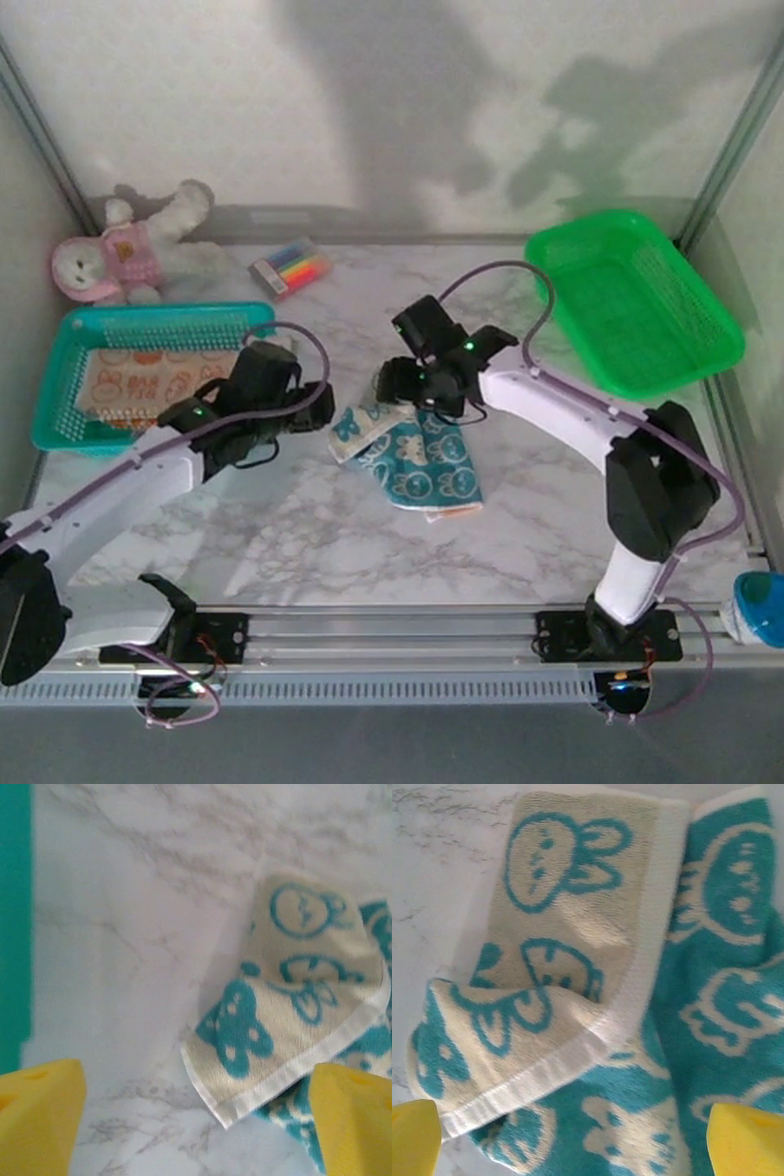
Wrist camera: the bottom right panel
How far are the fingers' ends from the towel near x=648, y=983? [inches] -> 2.7
